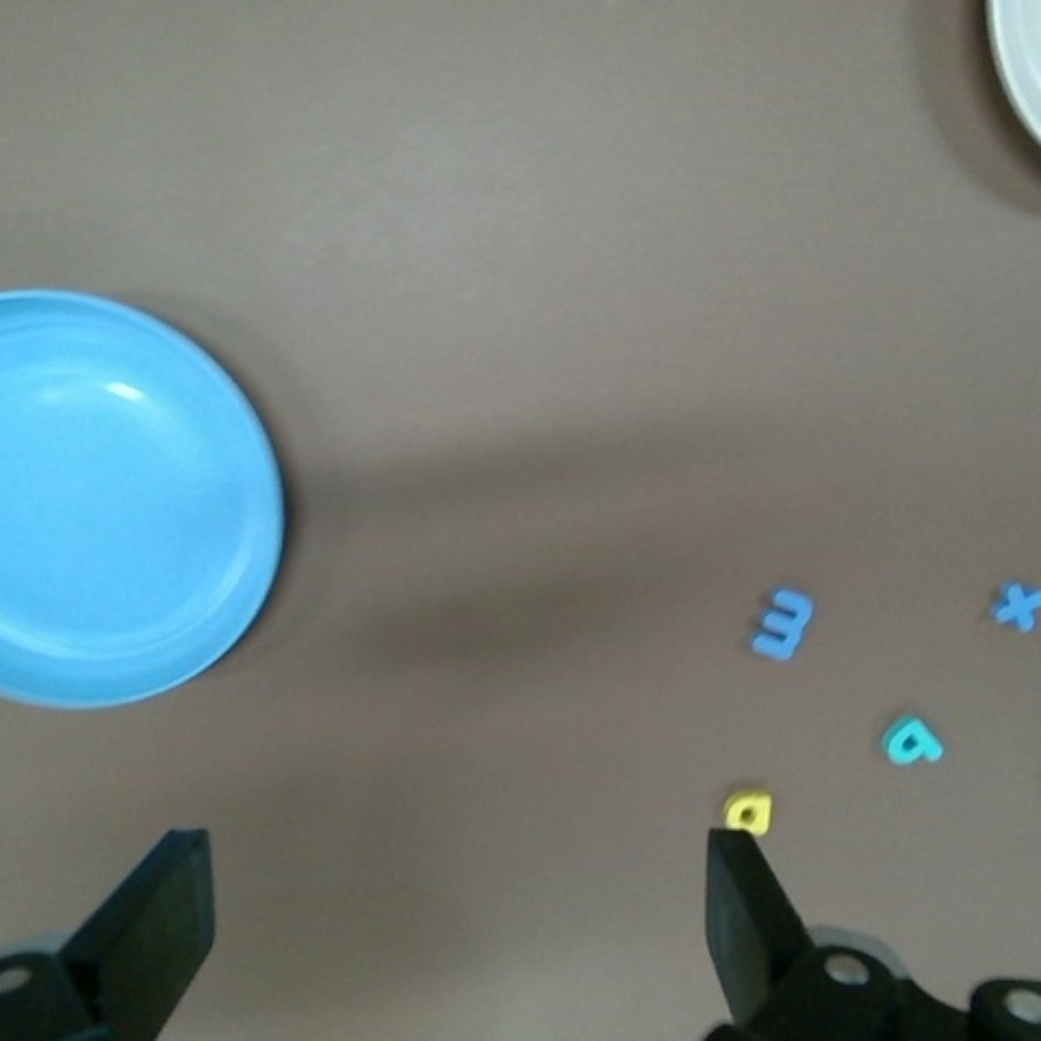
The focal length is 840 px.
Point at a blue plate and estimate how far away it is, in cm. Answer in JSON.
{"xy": [57, 508], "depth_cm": 40.4}
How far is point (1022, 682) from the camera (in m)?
0.488
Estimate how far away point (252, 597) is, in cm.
41.1
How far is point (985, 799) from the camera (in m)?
0.505
